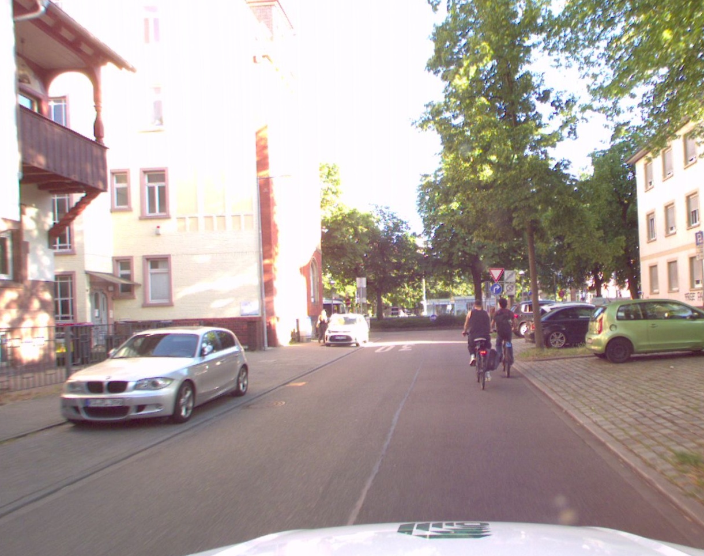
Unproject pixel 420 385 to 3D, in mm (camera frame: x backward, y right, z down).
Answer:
(-11114, 1449, 2138)

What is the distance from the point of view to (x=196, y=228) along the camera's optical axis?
89.0 feet

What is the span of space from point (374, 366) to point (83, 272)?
15.5 metres

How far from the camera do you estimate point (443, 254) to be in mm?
43455

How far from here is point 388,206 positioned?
50132 mm

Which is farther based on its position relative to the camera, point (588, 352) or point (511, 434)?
point (588, 352)

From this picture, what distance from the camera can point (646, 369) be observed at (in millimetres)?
10786

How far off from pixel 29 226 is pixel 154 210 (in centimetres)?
1080

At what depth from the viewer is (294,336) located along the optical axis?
29.2 metres

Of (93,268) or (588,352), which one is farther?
(93,268)

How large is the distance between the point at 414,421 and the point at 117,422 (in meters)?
4.24

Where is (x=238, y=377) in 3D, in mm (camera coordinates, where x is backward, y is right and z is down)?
(-11262, -2097, 1936)

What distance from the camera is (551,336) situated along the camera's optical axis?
1763cm

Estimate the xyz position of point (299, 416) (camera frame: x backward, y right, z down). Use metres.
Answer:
(-8.59, -0.73, 2.08)

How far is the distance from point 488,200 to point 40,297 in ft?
41.7

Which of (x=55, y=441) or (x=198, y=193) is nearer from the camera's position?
(x=55, y=441)

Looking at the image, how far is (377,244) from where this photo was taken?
48.5 m

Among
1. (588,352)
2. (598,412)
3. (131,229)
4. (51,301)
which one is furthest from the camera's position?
(131,229)

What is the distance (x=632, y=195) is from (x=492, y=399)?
102 feet

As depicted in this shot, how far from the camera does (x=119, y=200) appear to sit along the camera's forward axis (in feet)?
95.4

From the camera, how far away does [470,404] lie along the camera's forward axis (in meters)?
8.70

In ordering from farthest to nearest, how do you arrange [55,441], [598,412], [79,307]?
[79,307], [55,441], [598,412]

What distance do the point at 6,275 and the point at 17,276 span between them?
24 centimetres
